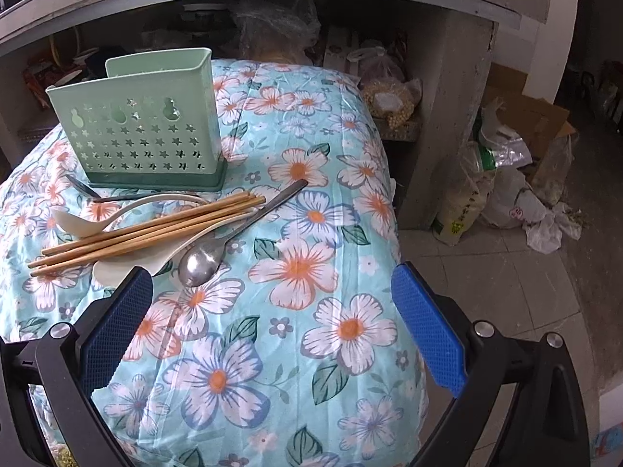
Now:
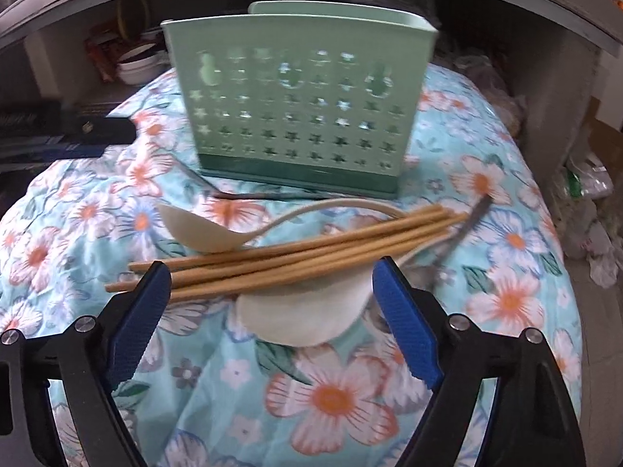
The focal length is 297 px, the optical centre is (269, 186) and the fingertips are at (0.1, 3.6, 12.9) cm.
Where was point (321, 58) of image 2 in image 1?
[133, 102]
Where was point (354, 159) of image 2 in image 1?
[177, 165]
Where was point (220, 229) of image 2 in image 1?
[86, 222]
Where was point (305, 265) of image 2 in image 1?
[132, 241]
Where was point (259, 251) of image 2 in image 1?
[109, 233]
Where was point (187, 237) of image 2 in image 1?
[70, 229]
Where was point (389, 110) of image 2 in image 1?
[185, 128]
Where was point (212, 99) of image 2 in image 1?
[83, 135]
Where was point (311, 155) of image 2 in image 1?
[150, 166]
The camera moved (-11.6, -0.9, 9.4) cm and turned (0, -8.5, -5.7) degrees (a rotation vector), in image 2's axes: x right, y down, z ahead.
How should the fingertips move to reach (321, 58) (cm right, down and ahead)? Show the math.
Same point in image 1: (133, 102)
Lens distortion: too large to triangulate
Depth ≈ 17.6 cm
Right of the camera ≈ 3.4 cm
Down from the camera ≈ -8.3 cm
From the fingertips = (right, down, depth) − fingertips = (3.4, -8.3, 17.6) − (0.1, 3.6, 12.9) = (3.3, -11.9, 4.7) cm
Between the fingers? no
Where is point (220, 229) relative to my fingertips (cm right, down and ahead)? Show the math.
Same point in image 1: (86, 222)
Lens distortion: too large to triangulate
Depth ≈ 17.3 cm
Right of the camera = (x − centre x) × depth ÷ focal length = (220 − 269) × 17.3 ÷ 297 = -2.9 cm
Down from the camera = (y − centre y) × depth ÷ focal length = (229 − 186) × 17.3 ÷ 297 = 2.5 cm
From the fingertips = (right, down, depth) − fingertips = (-2.9, 2.5, 17.3) − (0.1, 3.6, 12.9) = (-3.0, -1.1, 4.4) cm
Between the fingers? no
